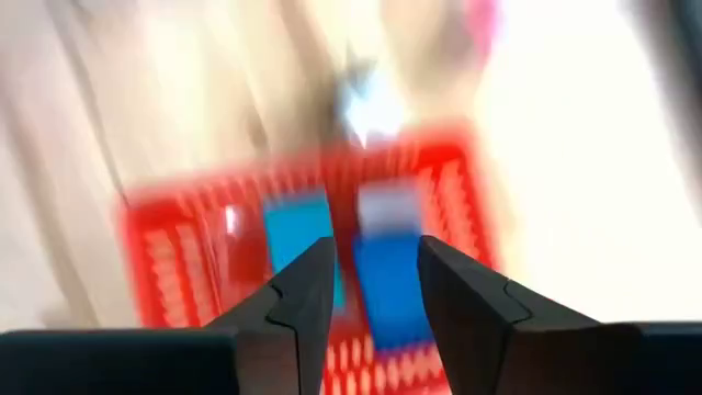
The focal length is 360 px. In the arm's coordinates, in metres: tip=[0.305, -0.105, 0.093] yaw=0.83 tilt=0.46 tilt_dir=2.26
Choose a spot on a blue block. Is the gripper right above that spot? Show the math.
Blue block: at (386, 251)
Going straight down, the gripper lands at: (358, 243)
Offset right in the picture ≈ 0.015 m
Offset up in the picture ≈ -0.005 m
Picture right, in the arm's axes = (cos(yaw), sin(yaw)) = (cos(0.83), sin(0.83)) = (0.675, 0.738)
Picture up, in the arm's axes = (-sin(yaw), cos(yaw)) = (-0.738, 0.675)
Move = offset right × picture right + offset up × picture up = 0.015 × (0.675, 0.738) + (-0.005) × (-0.738, 0.675) = (0.014, 0.008) m
New position = tip + move = (0.305, -0.105) + (0.014, 0.008) = (0.319, -0.097) m
Distance to move = √(0.014² + 0.008²) = 0.016 m
Lined up (within 0.02 m)? 0.016 < 0.02, so yes
